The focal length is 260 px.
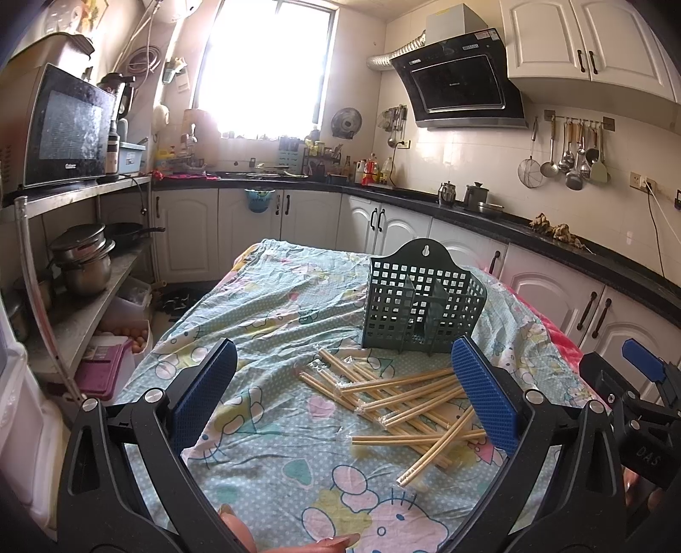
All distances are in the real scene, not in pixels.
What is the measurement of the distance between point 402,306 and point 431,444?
0.190 metres

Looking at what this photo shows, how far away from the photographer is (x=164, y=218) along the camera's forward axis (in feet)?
4.146

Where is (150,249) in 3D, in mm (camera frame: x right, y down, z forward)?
(-1103, -124, 1234)

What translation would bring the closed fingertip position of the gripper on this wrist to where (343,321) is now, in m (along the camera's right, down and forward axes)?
(0.005, 0.050, 0.309)

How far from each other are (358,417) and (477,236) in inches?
33.66

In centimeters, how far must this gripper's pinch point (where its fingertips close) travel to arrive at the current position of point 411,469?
16.2

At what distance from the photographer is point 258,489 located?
0.158m

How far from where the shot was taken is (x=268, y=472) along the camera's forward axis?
0.176 m

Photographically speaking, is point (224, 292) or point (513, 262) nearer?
point (224, 292)

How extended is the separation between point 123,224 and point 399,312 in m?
1.500

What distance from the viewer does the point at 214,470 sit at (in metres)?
0.163

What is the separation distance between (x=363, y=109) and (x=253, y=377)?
2.458m

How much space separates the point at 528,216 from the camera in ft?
3.669

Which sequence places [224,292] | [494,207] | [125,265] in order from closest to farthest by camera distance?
[224,292] < [125,265] < [494,207]

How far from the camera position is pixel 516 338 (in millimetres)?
410

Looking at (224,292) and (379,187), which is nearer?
(224,292)

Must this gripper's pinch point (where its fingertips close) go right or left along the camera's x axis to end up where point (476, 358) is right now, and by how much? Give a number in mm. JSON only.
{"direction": "right", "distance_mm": 53}

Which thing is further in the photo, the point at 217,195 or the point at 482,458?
the point at 217,195

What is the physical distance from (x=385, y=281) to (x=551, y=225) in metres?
1.190

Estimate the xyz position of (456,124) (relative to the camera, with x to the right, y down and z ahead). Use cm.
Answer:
(75.6, -95.4, 139.4)

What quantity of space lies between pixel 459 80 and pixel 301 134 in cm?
136.4

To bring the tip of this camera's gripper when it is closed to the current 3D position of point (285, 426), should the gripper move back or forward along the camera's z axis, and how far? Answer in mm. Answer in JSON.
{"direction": "forward", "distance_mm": 101}

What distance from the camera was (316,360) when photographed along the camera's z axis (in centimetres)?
33.0

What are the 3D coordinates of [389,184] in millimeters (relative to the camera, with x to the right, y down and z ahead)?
(388, -687, 1979)

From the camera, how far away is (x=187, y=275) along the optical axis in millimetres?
1449

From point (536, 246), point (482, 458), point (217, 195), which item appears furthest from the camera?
point (217, 195)

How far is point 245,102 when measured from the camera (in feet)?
5.649
